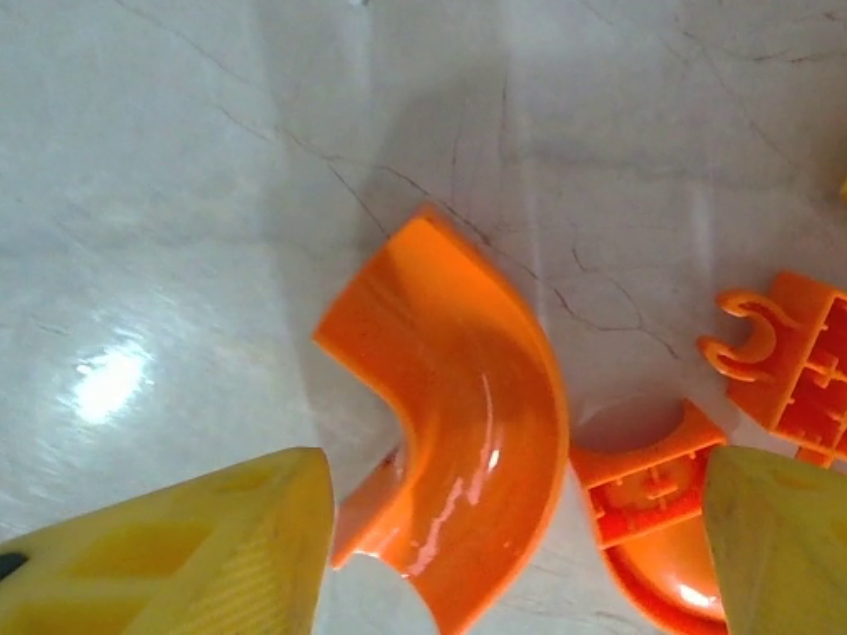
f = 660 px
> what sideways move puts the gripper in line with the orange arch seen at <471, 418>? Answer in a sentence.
The left-right offset of the orange arch seen at <471, 418> with respect to the end effector is 0.008 m left.
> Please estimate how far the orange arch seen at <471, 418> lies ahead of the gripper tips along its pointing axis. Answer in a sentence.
The approach depth from the fingertips to the orange arch seen at <471, 418> is about 0.032 m.
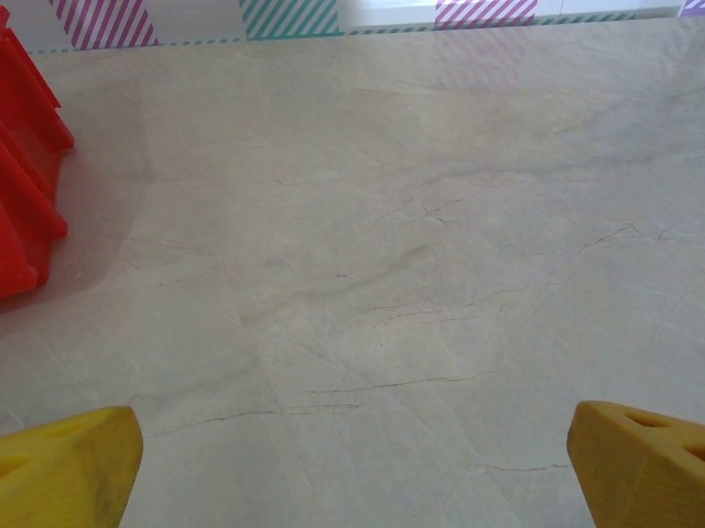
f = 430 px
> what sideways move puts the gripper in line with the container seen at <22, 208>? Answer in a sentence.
The left-right offset of the container seen at <22, 208> with respect to the end effector is 0.156 m left.
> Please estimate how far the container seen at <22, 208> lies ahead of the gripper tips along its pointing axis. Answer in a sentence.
The approach depth from the fingertips to the container seen at <22, 208> is about 0.126 m.
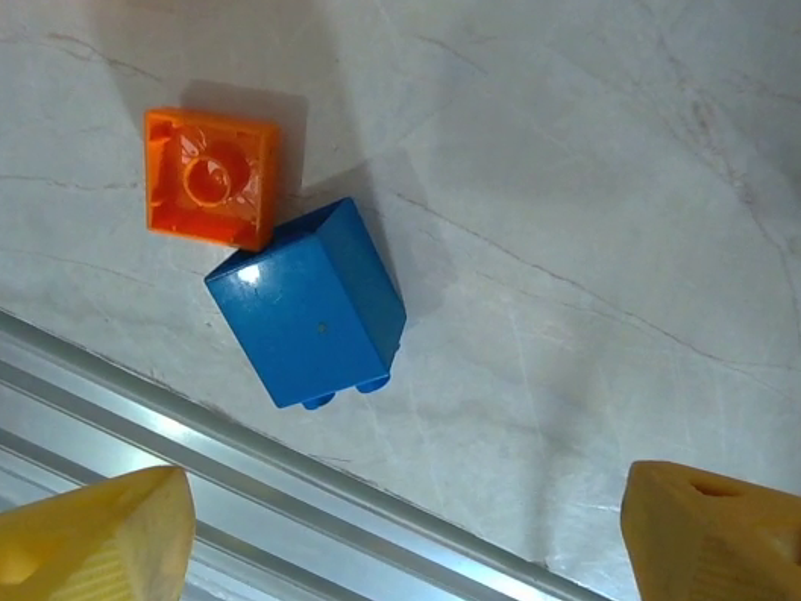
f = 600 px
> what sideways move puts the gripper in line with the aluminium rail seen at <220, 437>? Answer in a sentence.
The left-right offset of the aluminium rail seen at <220, 437> with respect to the end effector is 0.061 m left.
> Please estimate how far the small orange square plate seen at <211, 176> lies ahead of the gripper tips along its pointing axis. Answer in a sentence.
The approach depth from the fingertips to the small orange square plate seen at <211, 176> is about 0.078 m.
